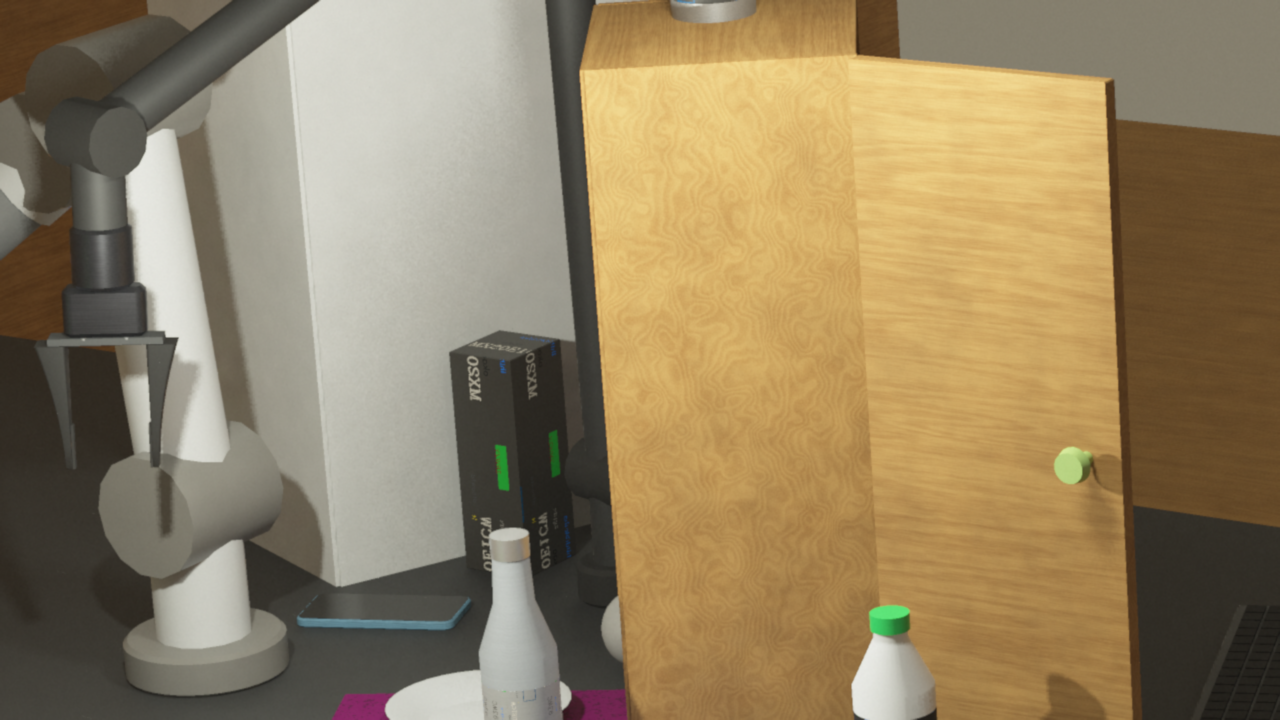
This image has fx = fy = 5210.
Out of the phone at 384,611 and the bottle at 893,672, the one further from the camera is the phone.
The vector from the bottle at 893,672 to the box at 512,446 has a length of 76 cm.
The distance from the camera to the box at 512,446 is 455 cm.
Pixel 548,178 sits 462 cm from the camera.
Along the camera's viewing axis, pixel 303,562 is 465 cm out.
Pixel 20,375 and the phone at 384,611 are 93 cm apart.
